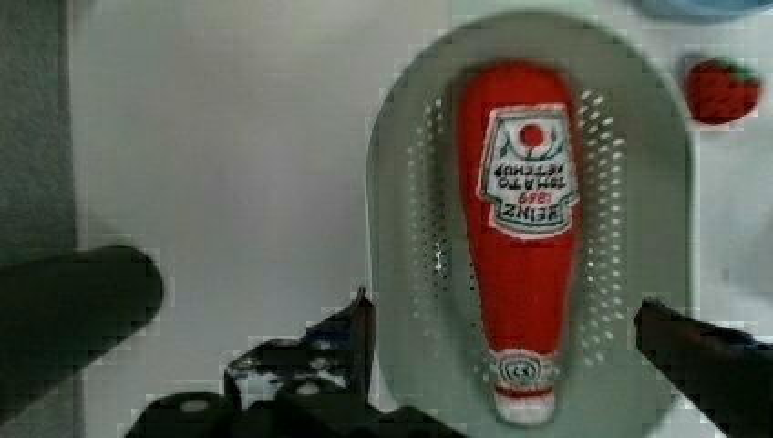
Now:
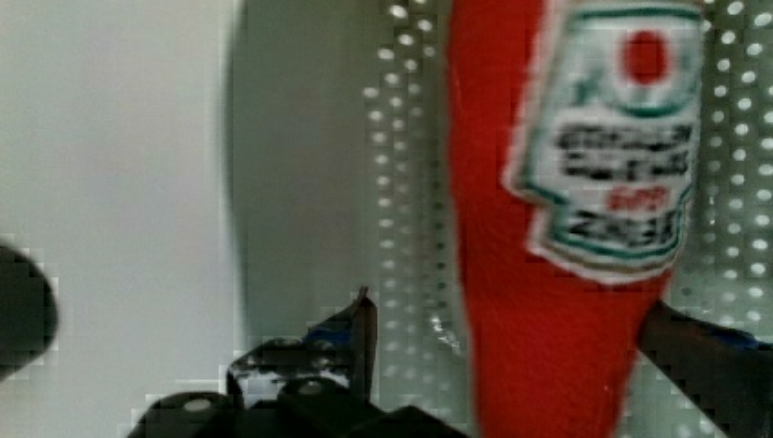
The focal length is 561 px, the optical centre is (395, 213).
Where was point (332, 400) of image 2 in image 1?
on the gripper
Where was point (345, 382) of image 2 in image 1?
on the gripper
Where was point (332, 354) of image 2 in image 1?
on the gripper
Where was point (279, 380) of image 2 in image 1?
on the gripper
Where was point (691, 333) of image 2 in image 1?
on the gripper
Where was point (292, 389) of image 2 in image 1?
on the gripper
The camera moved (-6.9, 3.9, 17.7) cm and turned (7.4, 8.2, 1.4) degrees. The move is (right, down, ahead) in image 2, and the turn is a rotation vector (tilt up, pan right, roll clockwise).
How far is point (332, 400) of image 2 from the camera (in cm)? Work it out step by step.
Match in image 1: it moves with the camera, so can't triangulate
Estimated depth ≈ 9.8 cm
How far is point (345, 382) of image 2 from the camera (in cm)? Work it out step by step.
Match in image 1: it moves with the camera, so can't triangulate
Estimated depth ≈ 11.0 cm
